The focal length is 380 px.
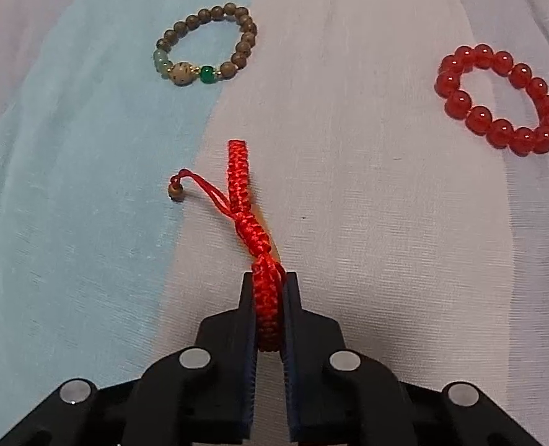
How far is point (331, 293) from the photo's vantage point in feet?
0.485

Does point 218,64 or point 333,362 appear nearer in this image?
point 333,362

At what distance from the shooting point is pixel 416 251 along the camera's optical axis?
0.153 meters

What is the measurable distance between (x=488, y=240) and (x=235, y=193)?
113mm

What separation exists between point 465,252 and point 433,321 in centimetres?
3.4

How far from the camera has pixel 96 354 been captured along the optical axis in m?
0.144

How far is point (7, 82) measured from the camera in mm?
201

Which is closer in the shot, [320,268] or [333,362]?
[333,362]

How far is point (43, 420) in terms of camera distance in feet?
0.176

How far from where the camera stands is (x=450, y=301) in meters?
0.144

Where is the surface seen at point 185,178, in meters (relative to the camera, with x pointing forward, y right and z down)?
(0.167, -0.040, -0.020)

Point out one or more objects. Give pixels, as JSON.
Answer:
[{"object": "red braided bracelet", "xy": [254, 235]}]

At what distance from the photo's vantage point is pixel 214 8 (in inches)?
7.83

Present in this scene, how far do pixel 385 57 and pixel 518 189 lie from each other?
10.2cm

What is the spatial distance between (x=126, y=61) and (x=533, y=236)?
0.785 ft

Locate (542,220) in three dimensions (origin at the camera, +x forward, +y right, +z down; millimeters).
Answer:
(155, 132, 2)

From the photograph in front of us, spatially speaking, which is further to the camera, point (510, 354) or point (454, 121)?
point (454, 121)

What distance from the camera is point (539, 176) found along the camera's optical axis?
16.3cm
